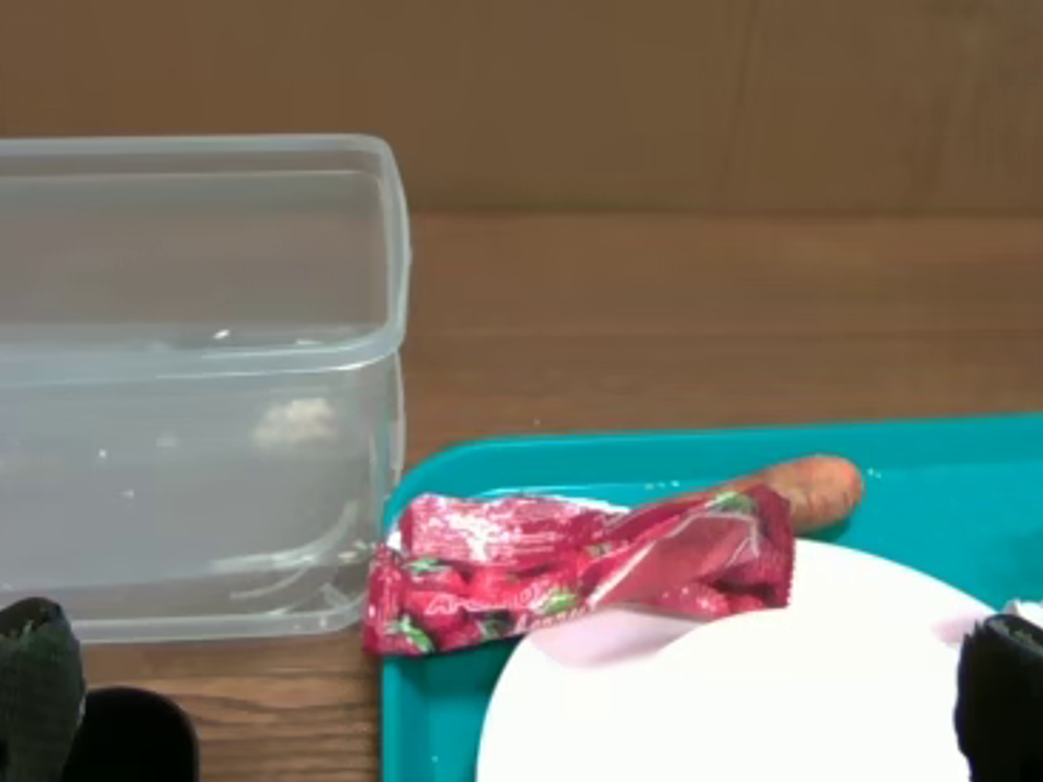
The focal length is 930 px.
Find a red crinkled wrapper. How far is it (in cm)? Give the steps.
Location: (493, 567)
Opposite edges: (371, 575), (792, 564)
Size in the image = √((792 − 371)² + (575 − 564)²) = 421 px
Real size ≈ 13.0 cm
Distance = focal length × real size ÷ size in the image = 930 × 13.0 ÷ 421 = 28.7 cm
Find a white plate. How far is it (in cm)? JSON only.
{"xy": [581, 661], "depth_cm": 27.9}
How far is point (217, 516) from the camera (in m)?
0.29
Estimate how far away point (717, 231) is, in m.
0.61
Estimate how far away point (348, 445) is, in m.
0.28
